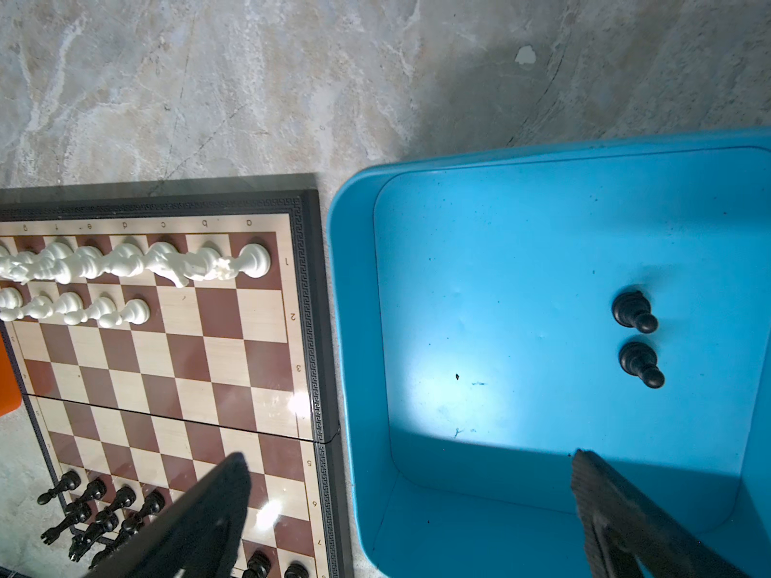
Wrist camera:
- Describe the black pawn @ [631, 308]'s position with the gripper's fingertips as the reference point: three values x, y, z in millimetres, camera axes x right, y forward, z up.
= (102, 53, 40)
